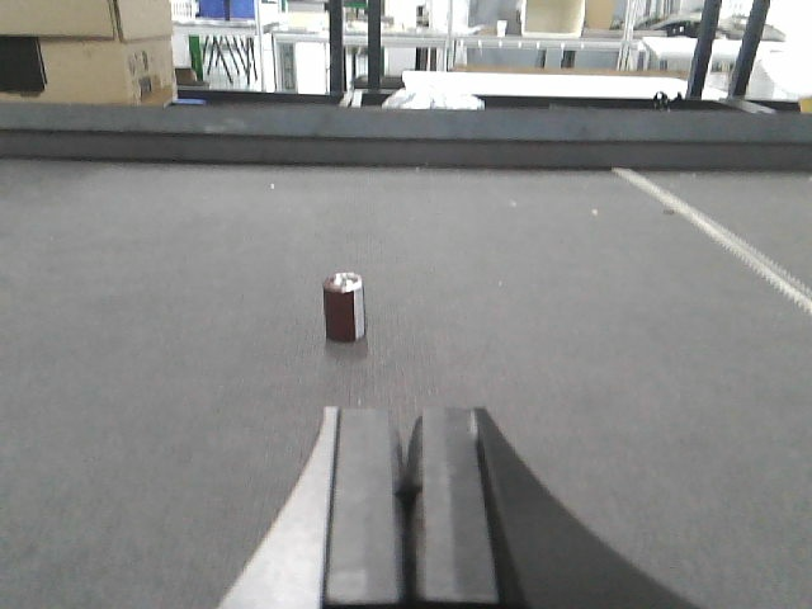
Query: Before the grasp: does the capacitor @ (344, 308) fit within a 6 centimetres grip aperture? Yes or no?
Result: Yes
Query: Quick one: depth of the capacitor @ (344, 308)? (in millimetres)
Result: 458 millimetres
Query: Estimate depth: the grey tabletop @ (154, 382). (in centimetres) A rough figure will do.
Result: 43 centimetres
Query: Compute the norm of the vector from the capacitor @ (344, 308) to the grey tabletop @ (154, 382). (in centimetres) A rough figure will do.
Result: 14 centimetres
